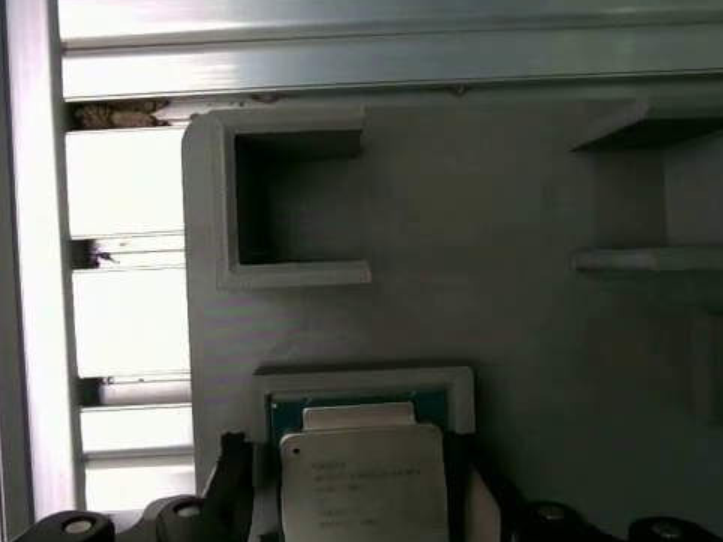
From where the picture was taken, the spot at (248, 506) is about 140 mm away.
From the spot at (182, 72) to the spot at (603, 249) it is 129 mm.
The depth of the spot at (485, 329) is 172 mm.
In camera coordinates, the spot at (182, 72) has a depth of 167 mm.
